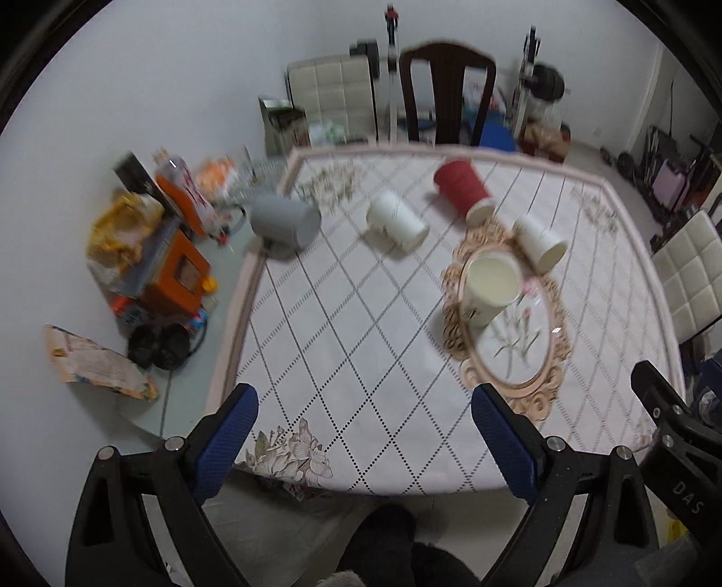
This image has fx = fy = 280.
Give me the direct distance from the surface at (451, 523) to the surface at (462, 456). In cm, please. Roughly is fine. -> Around 80 cm.
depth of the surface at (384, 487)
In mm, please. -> Around 294 mm.
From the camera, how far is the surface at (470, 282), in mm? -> Around 315 mm.
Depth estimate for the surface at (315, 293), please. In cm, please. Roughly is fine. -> Around 43 cm.
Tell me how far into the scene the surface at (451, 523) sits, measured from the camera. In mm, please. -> Around 762 mm.
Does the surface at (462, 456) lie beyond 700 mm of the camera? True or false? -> False.
